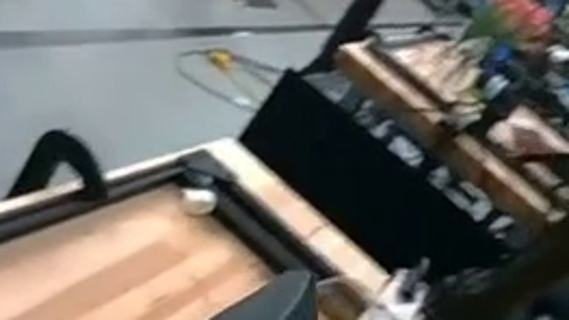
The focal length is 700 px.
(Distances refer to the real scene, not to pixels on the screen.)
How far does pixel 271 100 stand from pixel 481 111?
1.926 feet

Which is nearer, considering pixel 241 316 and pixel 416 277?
pixel 241 316

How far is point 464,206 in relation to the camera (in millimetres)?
1684

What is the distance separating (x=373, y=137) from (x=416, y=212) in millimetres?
223

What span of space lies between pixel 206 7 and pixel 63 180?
3386 mm

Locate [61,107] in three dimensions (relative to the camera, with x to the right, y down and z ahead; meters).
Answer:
(-0.745, -0.179, 2.579)

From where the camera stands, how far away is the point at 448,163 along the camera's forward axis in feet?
5.854

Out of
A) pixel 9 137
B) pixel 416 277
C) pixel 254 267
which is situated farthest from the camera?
pixel 9 137

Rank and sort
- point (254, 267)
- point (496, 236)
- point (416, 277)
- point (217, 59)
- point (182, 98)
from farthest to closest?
point (217, 59) → point (182, 98) → point (496, 236) → point (416, 277) → point (254, 267)

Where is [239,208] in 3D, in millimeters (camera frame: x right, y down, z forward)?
(-52, 60, 886)

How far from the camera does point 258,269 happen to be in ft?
2.748

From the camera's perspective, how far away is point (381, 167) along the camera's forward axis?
5.843ft

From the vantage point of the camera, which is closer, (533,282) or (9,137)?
(533,282)

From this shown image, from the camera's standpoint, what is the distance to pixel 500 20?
7.448 feet

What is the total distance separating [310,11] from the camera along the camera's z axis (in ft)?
16.661

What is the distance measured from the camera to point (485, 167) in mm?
1721

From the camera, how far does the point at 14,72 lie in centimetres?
259.9

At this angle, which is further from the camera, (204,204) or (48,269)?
(204,204)

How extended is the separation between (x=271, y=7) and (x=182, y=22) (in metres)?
1.091

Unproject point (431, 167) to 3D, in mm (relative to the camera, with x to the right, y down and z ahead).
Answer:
(388, 19, 1805)

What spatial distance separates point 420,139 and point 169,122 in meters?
1.340

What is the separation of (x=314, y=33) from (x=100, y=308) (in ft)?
13.818

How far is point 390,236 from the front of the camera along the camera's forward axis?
1791 millimetres
